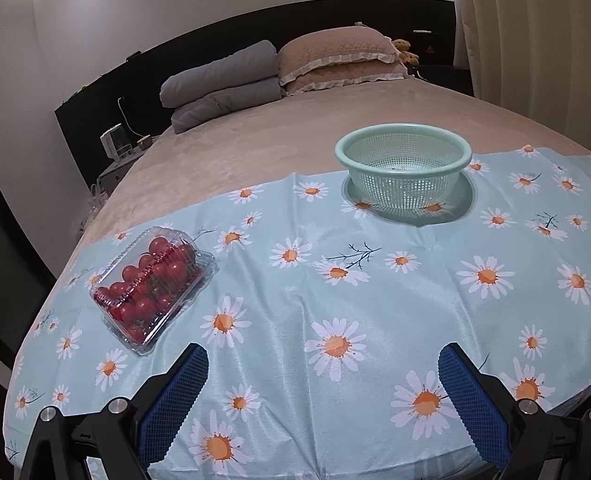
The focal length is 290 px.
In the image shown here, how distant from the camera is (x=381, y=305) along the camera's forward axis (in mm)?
272

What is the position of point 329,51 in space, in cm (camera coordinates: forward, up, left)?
(126.8, 99.2, -15.3)

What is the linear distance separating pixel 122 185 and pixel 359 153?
0.865 m

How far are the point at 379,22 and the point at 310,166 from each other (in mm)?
1674

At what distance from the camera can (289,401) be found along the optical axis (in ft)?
0.742

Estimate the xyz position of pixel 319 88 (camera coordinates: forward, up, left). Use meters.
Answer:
(1.368, 0.805, -0.112)

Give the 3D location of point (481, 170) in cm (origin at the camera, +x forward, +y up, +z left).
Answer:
(42.3, 13.2, -32.6)

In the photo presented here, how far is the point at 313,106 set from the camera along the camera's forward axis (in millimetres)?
1027

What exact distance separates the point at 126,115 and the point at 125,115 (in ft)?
0.035

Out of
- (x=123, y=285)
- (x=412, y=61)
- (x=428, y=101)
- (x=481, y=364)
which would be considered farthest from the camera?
(x=412, y=61)

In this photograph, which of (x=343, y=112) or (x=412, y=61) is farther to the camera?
(x=412, y=61)

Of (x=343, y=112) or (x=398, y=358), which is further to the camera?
(x=343, y=112)

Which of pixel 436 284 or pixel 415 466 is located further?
pixel 436 284

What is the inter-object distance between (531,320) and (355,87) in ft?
4.391

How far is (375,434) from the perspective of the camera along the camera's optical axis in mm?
191

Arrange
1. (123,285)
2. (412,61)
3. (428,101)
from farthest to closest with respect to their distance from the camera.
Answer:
(412,61)
(428,101)
(123,285)

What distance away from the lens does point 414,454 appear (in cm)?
17.2

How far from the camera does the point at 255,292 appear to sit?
12.56 inches

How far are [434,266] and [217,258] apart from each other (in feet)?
0.929

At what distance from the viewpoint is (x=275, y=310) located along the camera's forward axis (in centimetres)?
29.6

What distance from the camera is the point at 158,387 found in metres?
0.078

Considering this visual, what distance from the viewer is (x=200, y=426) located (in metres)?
0.220

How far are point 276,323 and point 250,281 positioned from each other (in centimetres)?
7.3
